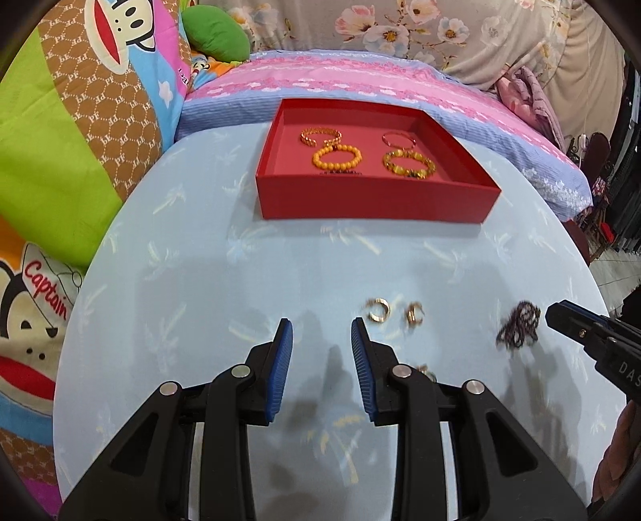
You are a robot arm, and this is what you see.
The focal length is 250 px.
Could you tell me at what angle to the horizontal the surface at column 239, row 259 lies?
0°.
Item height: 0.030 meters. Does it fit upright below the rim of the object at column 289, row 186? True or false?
True.
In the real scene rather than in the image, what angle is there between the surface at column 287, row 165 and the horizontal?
1°.
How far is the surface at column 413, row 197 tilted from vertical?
2°.
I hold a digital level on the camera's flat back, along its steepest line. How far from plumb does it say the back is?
53°.
